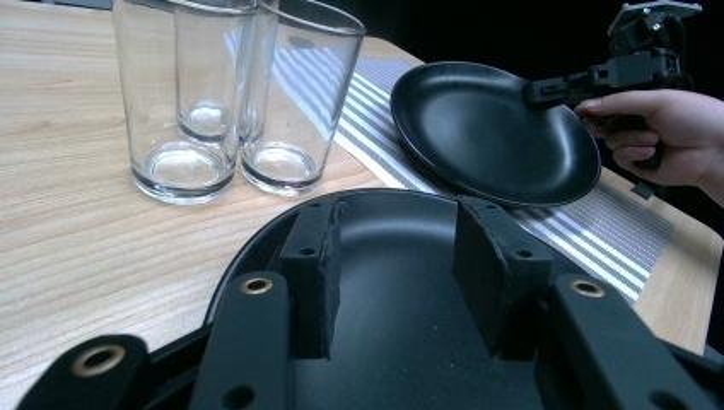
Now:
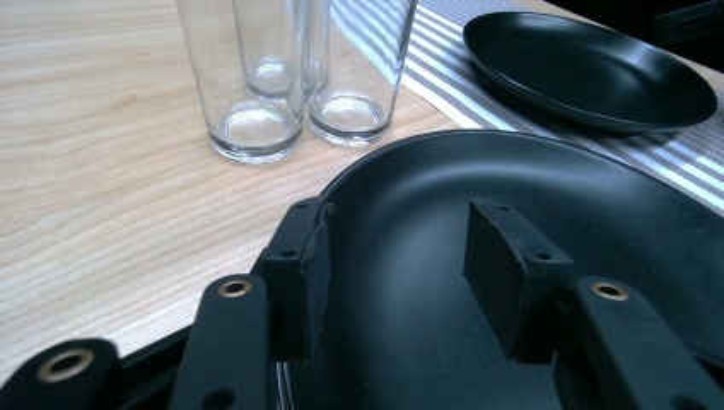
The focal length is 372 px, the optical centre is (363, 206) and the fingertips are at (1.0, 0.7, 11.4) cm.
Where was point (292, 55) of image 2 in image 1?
[231, 102]
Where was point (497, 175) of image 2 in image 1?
[417, 231]
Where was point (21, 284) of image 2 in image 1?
out of view
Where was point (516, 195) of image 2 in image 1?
[432, 251]
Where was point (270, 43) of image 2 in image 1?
[209, 88]
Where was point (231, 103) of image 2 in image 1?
[161, 141]
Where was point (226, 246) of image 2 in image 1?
[138, 290]
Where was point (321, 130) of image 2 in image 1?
[253, 177]
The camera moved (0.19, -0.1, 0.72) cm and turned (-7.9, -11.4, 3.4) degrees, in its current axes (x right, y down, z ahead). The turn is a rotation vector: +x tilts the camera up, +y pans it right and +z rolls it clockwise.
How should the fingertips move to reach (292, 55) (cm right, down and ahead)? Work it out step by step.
In image 1: (231, 102)
Lens distortion: small
Corrected for the turn = (231, 102) rotated by (7.9, 11.4, -3.4) degrees = (298, 57)
Shift in x = 298 − 292 = 6 px, too small to triangulate
Estimated depth ≈ 18.6 cm
Right of the camera = (x − centre x) × depth ÷ focal length = (292 − 363) × 18.6 ÷ 372 = -3.6 cm
Down from the camera = (y − centre y) × depth ÷ focal length = (55 − 206) × 18.6 ÷ 372 = -7.6 cm
Offset = (right, down, depth) − fingertips = (-3.6, -7.6, 18.6) − (1.0, 0.7, 11.4) = (-4.6, -8.3, 7.2) cm
Is that point where the fingertips would close? no
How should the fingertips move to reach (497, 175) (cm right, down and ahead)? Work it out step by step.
In image 1: (417, 231)
Lens distortion: small
Corrected for the turn = (417, 231) rotated by (7.9, 11.4, -3.4) degrees = (496, 174)
Shift in x = 496 − 497 = -1 px, too small to triangulate
Estimated depth ≈ 20.3 cm
Right of the camera = (x − centre x) × depth ÷ focal length = (497 − 363) × 20.3 ÷ 372 = 7.3 cm
Down from the camera = (y − centre y) × depth ÷ focal length = (175 − 206) × 20.3 ÷ 372 = -1.7 cm
Offset = (right, down, depth) − fingertips = (7.3, -1.7, 20.3) − (1.0, 0.7, 11.4) = (6.3, -2.4, 8.9) cm
Is that point where the fingertips would close? no
